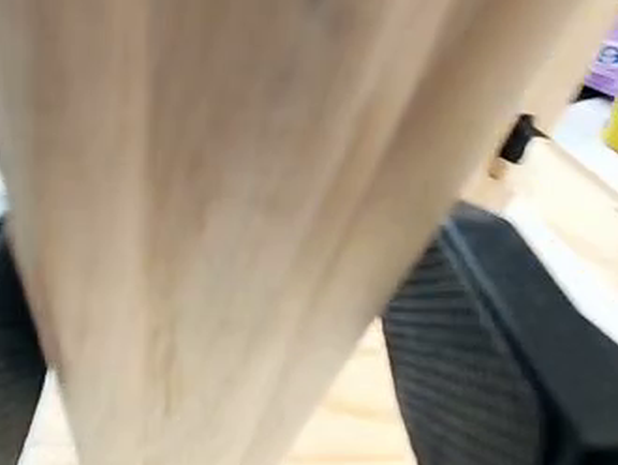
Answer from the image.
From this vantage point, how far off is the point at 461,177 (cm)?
6.6 centimetres
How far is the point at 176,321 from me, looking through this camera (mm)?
67 millimetres
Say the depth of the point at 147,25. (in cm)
4.2 centimetres
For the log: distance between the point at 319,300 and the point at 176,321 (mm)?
17 millimetres
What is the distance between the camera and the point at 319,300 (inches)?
2.8 inches
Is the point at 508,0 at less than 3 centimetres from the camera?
No
